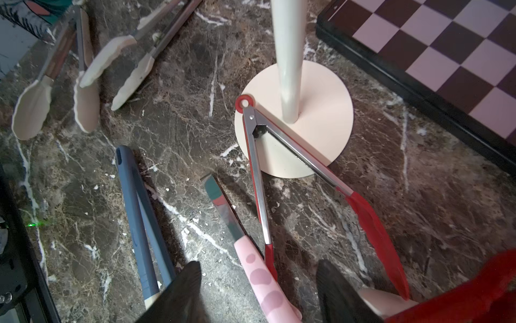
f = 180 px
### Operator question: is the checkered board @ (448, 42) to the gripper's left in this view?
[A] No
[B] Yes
[A]

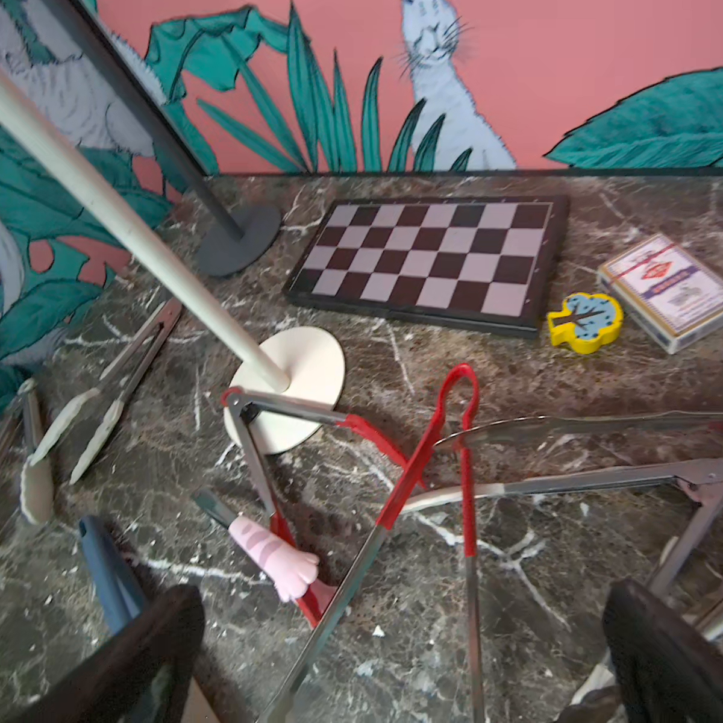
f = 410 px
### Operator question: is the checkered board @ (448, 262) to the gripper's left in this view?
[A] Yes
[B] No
[B]

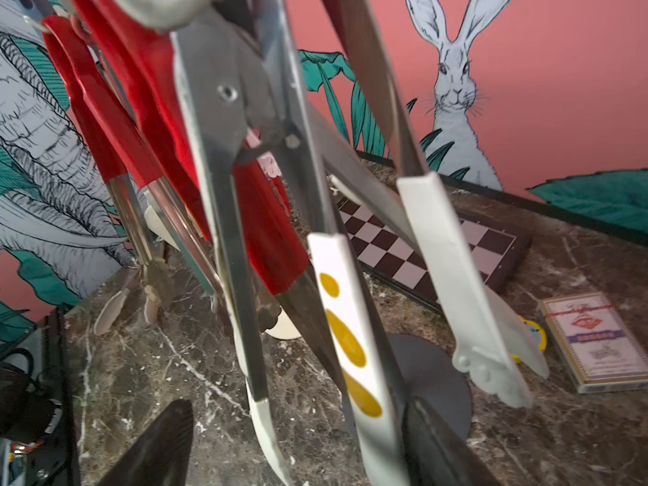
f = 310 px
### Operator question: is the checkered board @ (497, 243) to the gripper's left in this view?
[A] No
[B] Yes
[A]

